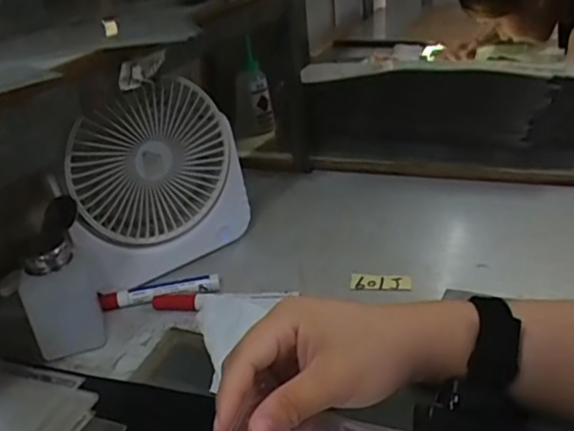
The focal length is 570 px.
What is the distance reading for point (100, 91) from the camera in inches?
15.76

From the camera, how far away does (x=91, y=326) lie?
1.660 ft

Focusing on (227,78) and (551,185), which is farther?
(227,78)

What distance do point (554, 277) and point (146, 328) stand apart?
1.307 feet

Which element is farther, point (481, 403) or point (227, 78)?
point (227, 78)

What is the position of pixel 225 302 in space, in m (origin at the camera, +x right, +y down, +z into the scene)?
(-0.053, 0.075, 0.493)

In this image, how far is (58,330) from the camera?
0.491m

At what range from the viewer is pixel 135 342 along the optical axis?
0.512 metres

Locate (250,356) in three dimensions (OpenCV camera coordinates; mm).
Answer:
(-21, 78, 318)

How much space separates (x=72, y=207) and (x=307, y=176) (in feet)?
1.167

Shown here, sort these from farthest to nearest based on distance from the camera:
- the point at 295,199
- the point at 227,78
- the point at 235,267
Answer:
the point at 227,78, the point at 295,199, the point at 235,267

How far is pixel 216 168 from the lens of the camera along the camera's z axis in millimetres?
598

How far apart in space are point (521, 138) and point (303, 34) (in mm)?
608

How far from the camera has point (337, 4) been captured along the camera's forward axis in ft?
4.477

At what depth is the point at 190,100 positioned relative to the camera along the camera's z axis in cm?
54.8

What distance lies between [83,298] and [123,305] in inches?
2.20

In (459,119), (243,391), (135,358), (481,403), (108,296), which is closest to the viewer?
(243,391)

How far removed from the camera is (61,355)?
499 mm

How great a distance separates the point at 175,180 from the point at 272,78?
36.3 cm

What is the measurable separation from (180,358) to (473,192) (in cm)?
40.1

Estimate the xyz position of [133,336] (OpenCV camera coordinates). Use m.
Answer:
(-0.139, 0.110, 0.518)

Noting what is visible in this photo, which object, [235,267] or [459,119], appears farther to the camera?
[459,119]

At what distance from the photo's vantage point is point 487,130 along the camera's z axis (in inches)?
29.71
